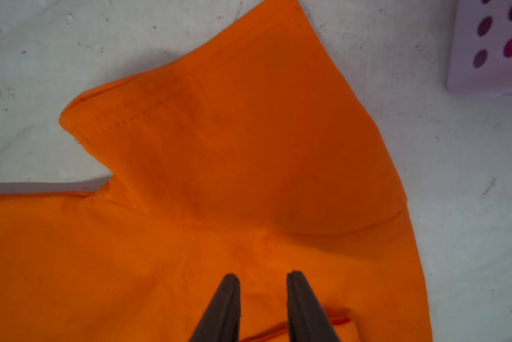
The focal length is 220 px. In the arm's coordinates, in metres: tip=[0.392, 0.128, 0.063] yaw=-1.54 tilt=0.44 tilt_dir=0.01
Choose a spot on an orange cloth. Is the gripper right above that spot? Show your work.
Orange cloth: pixel (253, 186)
Spot straight below the gripper: (263, 245)
Error right in the image ≈ -0.006 m
Error up in the image ≈ 0.034 m
Image right, in the arm's axes = (cos(yaw), sin(yaw)) = (cos(-1.54), sin(-1.54)) = (0.031, -1.000)
Image up, in the arm's axes = (-sin(yaw), cos(yaw)) = (1.000, 0.031)
Move = error right · image right + error up · image up = -0.006 · (0.031, -1.000) + 0.034 · (1.000, 0.031) = (0.034, 0.007) m
New position = tip + move = (0.392, 0.128) + (0.034, 0.007) = (0.426, 0.135) m
Distance to move = √(0.034² + 0.007²) = 0.035 m
Lined up (within 0.02 m)? 0.035 ≥ 0.02, so no
